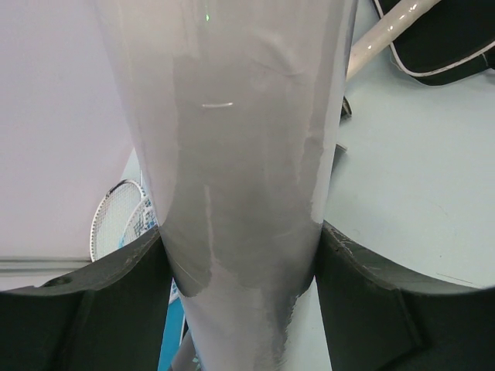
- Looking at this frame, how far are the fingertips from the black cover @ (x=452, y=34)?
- ~28.5 cm
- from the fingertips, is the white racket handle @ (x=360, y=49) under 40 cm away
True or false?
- true
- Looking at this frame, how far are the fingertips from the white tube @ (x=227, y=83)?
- ~9.1 cm
